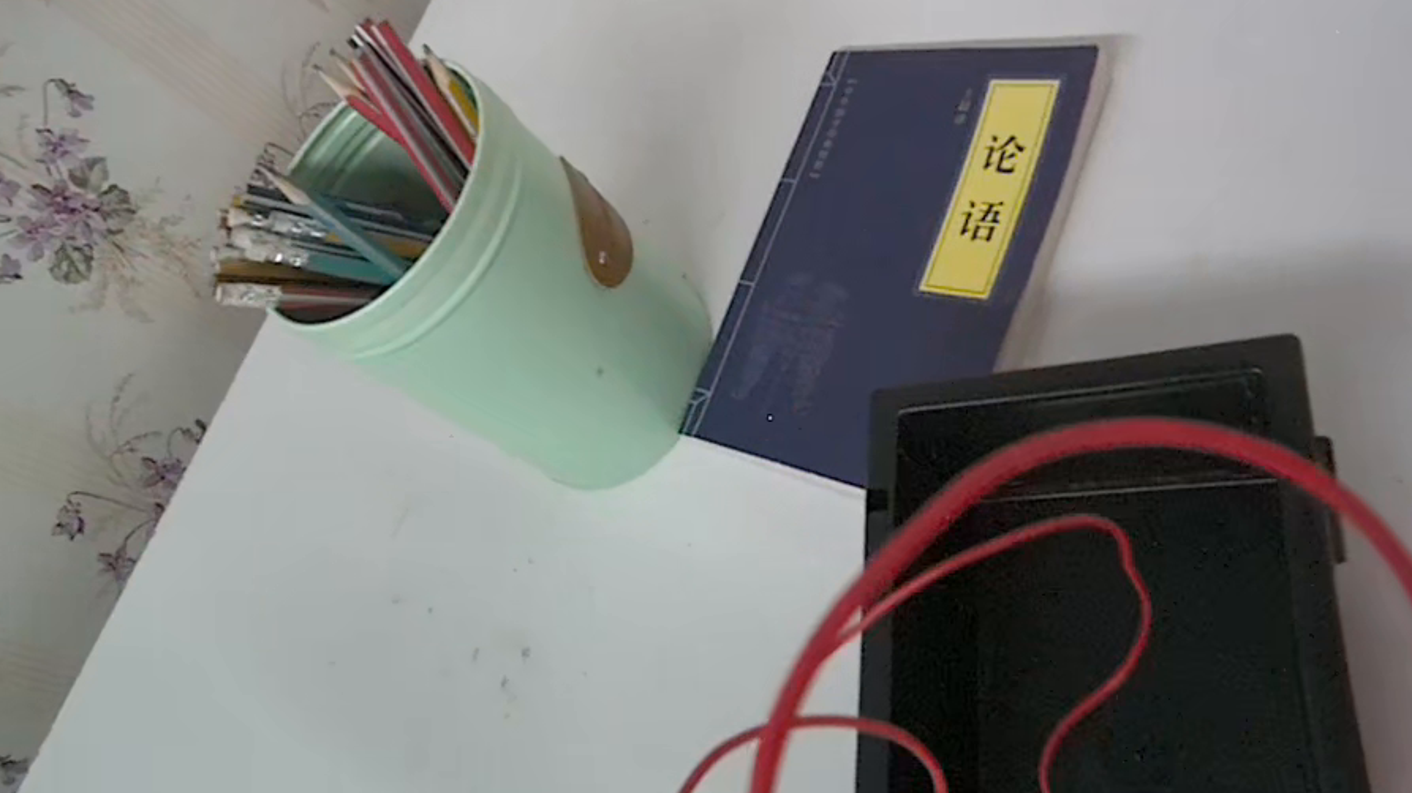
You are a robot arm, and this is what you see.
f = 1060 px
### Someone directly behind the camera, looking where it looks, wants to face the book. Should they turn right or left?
Right.

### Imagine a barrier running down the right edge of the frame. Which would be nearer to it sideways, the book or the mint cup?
The book.

